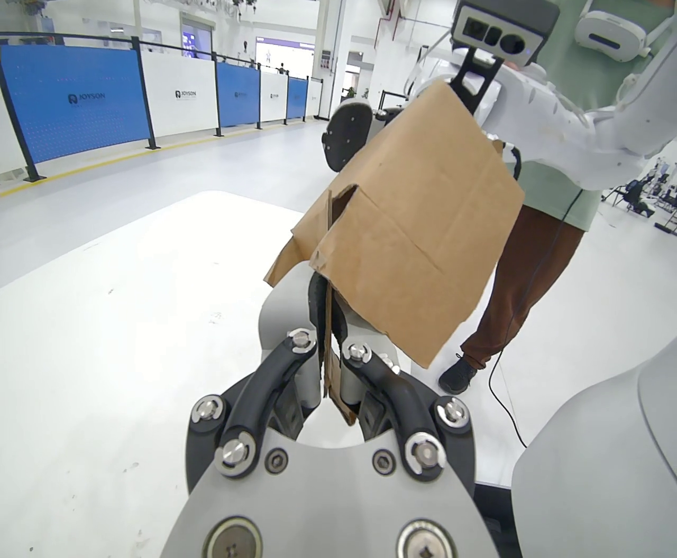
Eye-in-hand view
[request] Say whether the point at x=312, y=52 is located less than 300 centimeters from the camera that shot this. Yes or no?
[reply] no
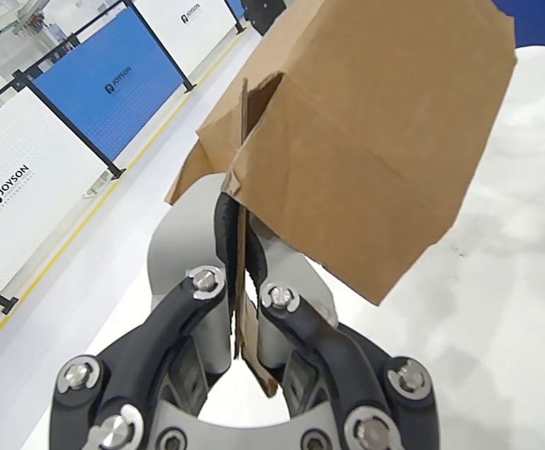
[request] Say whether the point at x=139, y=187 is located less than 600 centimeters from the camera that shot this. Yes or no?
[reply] yes
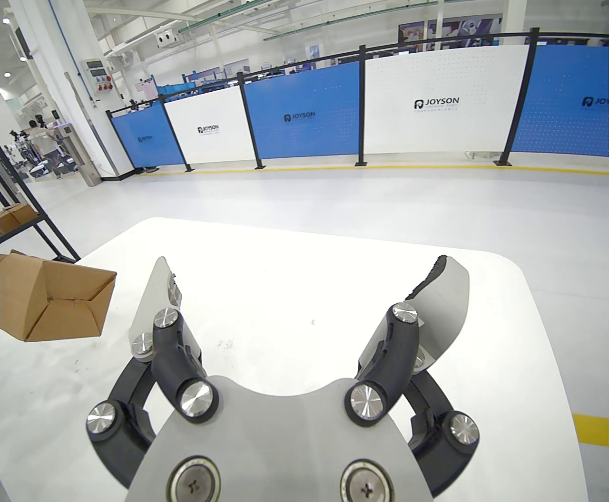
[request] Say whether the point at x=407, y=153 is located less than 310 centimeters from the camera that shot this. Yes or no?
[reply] yes
